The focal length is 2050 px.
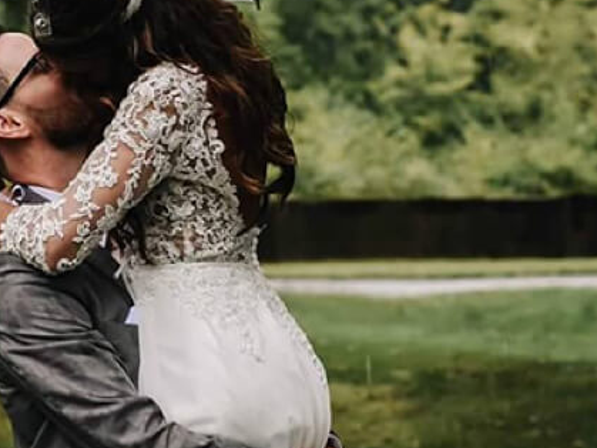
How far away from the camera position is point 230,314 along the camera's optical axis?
3098 millimetres

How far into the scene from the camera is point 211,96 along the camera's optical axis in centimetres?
311

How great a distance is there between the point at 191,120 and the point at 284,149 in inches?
10.2

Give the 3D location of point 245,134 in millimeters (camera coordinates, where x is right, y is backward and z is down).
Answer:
(-81, -3158, -137)

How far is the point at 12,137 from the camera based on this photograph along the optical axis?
3177 millimetres

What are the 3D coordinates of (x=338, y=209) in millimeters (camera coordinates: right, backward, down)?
(414, -21254, -155)

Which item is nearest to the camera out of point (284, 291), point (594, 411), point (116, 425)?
point (116, 425)

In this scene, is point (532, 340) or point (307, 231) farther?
point (307, 231)

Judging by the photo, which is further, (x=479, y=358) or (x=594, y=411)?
(x=479, y=358)

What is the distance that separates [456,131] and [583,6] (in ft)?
6.03

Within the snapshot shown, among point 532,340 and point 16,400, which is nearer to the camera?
point 16,400

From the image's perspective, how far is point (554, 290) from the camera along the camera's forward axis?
66.2 feet

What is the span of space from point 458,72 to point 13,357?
61.1ft

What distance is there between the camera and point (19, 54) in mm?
3226

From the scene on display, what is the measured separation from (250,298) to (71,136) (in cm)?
38

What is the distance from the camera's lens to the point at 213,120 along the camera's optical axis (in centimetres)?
311

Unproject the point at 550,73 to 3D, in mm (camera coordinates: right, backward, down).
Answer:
(2618, -21304, -1560)

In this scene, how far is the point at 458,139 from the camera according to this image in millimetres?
21420

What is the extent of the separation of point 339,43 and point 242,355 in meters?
18.4

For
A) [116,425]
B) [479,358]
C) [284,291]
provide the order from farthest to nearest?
[284,291] > [479,358] > [116,425]

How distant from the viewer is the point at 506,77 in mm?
21365

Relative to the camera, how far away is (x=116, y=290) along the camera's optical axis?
10.3 ft

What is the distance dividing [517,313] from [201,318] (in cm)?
1623
